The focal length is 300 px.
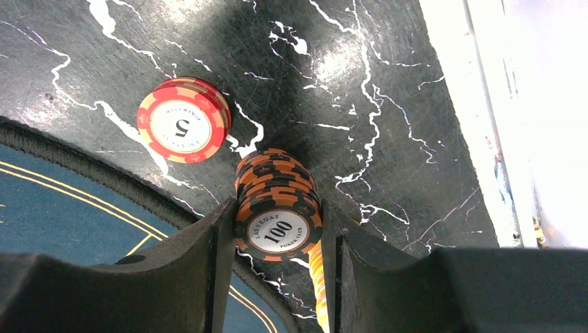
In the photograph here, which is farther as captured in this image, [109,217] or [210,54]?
[109,217]

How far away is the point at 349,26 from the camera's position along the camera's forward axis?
0.429 feet

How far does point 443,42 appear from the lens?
139 millimetres

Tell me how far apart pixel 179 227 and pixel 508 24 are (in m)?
0.214

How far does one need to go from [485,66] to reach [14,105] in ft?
0.789

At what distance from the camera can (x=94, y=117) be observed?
0.475ft

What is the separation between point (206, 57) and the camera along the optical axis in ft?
0.438

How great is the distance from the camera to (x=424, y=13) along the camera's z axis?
0.130 m

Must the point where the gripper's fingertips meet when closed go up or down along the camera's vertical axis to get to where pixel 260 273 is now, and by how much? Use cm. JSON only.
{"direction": "down", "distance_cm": 6.0}

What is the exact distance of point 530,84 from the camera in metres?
0.178

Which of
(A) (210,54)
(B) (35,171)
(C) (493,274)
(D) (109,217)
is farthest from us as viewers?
(D) (109,217)

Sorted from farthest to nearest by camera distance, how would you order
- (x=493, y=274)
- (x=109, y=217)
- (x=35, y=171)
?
(x=109, y=217) → (x=35, y=171) → (x=493, y=274)

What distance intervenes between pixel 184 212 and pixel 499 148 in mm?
212

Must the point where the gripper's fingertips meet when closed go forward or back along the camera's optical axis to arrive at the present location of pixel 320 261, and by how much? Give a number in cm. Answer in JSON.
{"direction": "forward", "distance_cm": 3.1}

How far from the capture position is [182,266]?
0.072m

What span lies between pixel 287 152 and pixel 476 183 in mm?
124

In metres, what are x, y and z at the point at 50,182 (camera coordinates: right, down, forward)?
(-0.129, 0.007, 0.157)

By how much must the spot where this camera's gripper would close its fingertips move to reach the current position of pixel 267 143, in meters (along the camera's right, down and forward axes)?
(-0.006, -0.031, 0.012)

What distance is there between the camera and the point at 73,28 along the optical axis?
0.123 meters

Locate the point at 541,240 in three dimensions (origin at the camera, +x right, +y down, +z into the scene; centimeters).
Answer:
(23.9, 6.9, 28.8)

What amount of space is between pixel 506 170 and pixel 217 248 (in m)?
0.214

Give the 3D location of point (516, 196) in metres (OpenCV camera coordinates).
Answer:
(0.173, 0.021, 0.232)

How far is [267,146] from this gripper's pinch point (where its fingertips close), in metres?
0.033

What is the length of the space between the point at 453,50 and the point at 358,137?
0.062 m

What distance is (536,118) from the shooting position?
0.637ft

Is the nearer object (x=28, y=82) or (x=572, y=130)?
(x=28, y=82)
